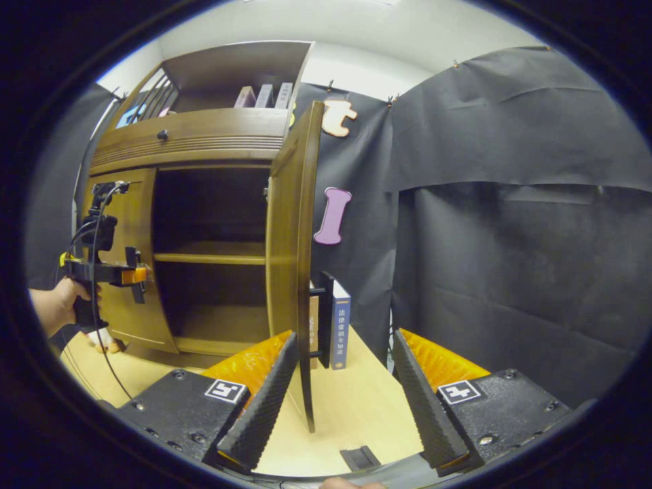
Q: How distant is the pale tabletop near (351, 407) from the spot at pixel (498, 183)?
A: around 79.1 cm
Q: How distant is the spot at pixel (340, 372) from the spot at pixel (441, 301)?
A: around 43.5 cm
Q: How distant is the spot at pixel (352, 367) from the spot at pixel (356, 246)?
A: around 71.2 cm
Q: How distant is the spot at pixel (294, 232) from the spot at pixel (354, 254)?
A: around 97.9 cm
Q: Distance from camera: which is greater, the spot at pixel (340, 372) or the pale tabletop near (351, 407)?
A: the spot at pixel (340, 372)
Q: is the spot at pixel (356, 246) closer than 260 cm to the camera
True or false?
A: true
